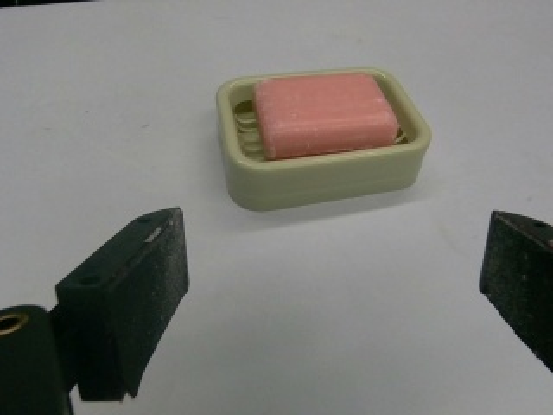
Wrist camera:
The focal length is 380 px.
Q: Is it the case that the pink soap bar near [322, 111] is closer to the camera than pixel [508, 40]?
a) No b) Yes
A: b
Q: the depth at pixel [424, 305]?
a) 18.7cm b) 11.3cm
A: a
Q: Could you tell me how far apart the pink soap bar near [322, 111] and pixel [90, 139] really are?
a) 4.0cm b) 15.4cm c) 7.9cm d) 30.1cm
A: b
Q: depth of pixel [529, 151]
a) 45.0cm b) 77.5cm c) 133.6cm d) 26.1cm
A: d
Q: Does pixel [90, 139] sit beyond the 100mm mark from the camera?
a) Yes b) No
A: a
